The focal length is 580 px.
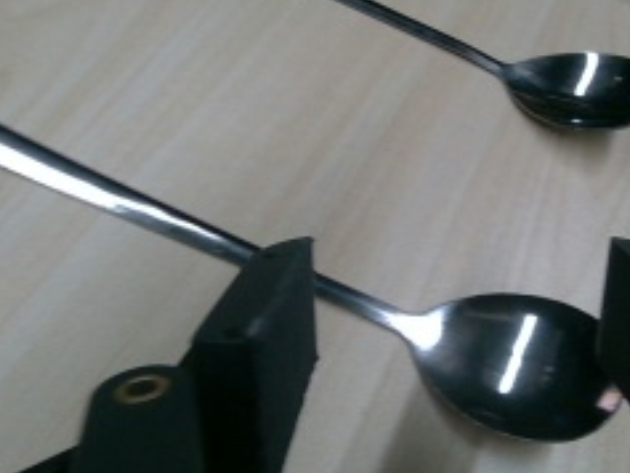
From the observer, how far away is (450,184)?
0.556 feet

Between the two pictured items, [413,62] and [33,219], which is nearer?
[33,219]

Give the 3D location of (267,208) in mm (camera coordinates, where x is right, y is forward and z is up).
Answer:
(-12, 161, 8)

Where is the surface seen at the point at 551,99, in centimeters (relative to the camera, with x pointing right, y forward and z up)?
(7.7, 17.9, 4.5)

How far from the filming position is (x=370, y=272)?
15.4 cm

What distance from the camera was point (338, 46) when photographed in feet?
0.629

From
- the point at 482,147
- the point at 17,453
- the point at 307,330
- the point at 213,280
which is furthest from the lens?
the point at 482,147

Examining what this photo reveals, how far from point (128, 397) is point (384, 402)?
3.21 inches

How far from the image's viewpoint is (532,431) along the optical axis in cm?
12.6

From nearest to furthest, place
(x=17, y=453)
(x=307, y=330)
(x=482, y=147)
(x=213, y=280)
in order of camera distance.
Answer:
(x=307, y=330) < (x=17, y=453) < (x=213, y=280) < (x=482, y=147)

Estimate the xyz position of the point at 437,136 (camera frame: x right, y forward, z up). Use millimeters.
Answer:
(38, 178, 31)

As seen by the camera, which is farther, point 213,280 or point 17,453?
point 213,280

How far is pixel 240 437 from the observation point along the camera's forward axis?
74mm

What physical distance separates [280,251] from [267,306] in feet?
0.064

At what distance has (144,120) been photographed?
17.2 centimetres

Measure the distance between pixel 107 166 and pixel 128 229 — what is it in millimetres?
20

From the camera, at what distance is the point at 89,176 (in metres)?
0.162

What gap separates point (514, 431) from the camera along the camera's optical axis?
127 millimetres

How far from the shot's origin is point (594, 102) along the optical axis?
17.3cm

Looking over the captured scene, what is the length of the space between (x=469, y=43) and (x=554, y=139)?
0.153 ft

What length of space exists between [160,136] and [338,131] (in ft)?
0.164

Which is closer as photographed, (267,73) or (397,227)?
(397,227)

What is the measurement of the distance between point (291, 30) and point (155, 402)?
0.500 feet
